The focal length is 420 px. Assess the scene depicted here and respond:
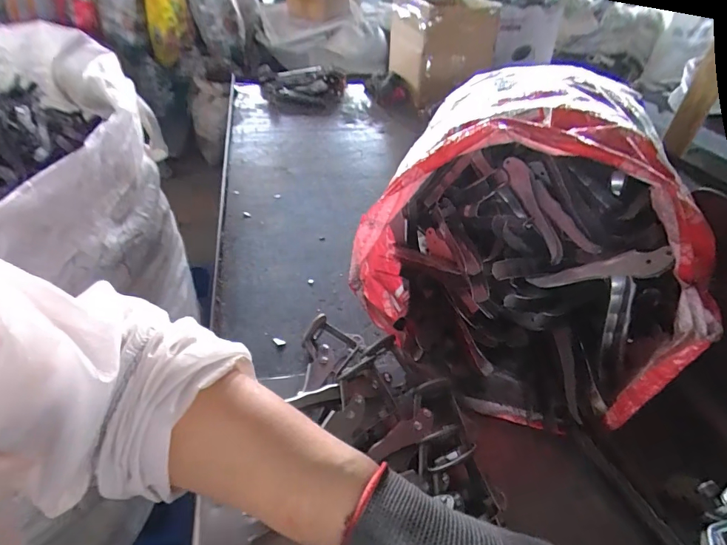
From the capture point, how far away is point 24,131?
26.22 inches

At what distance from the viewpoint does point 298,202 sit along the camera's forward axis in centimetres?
75.2

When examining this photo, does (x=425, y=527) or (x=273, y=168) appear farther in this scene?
(x=273, y=168)

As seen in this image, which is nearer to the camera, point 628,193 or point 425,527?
point 425,527

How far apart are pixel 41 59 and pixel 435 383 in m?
1.258

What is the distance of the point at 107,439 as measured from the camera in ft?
0.774

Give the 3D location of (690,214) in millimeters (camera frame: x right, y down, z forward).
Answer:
(262, -47, 332)

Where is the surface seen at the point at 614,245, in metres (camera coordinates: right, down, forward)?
(0.245, -0.027, 0.404)

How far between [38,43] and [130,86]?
8.56 inches

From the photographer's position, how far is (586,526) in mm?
350

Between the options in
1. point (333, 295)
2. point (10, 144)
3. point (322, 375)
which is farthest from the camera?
point (10, 144)

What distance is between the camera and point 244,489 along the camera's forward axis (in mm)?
226

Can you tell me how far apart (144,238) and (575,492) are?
771 millimetres

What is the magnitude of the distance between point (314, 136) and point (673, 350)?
2.847 ft

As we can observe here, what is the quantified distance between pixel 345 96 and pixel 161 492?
1.238 metres

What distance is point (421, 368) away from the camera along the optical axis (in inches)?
17.58

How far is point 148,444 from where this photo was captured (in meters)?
0.224

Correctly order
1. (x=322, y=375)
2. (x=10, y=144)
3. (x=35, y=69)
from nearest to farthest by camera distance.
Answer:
(x=322, y=375) → (x=10, y=144) → (x=35, y=69)

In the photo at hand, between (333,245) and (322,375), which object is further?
(333,245)

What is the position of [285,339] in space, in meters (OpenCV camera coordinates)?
(-0.091, 0.079, 0.493)

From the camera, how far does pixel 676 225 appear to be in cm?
30.8

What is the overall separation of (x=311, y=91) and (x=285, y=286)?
35.90 inches

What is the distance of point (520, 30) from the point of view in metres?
1.031
